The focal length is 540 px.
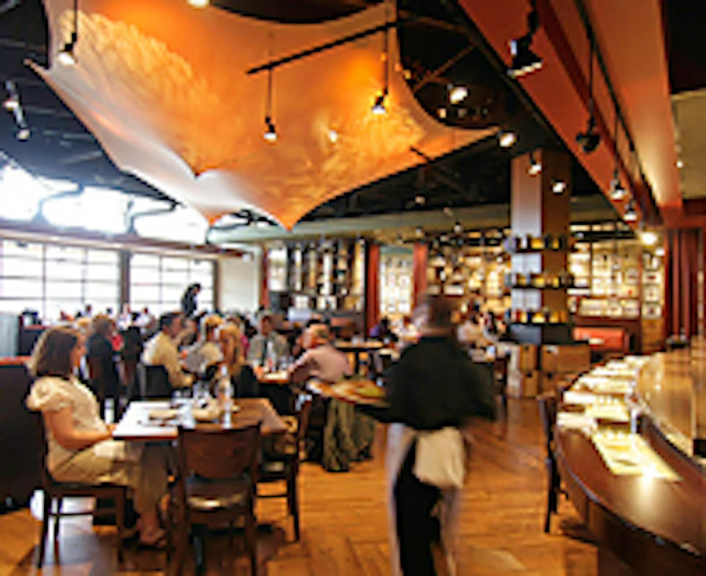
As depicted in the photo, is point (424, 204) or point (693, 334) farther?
point (424, 204)

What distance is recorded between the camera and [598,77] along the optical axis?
5078 mm

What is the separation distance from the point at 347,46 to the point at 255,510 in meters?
4.04

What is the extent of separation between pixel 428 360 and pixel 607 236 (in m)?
13.7

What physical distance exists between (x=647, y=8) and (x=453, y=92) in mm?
2120

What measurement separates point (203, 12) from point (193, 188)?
4.02 m

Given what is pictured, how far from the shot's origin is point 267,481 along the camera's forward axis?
361 centimetres

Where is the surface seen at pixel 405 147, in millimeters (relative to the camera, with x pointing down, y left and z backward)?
(-1879, -708, -7289)

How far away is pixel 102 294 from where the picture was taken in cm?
1702

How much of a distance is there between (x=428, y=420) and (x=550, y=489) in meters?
1.81

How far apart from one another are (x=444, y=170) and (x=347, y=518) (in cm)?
827

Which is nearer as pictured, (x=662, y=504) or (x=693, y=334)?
(x=662, y=504)

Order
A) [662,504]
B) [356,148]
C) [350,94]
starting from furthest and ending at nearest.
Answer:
[356,148], [350,94], [662,504]

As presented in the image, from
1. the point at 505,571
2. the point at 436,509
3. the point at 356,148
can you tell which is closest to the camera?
the point at 436,509

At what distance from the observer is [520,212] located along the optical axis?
30.0 feet

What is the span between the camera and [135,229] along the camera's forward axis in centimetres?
1784

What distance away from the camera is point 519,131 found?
8500 mm

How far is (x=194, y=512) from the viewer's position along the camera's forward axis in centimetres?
286

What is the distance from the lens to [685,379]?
12.8 ft

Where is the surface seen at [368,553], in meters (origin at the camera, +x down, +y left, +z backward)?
(1.64, -0.10, -3.35)

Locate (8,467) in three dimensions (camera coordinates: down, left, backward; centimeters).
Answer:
(132, 254, -400)

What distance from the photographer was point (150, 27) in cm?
462

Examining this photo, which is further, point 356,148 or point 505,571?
point 356,148
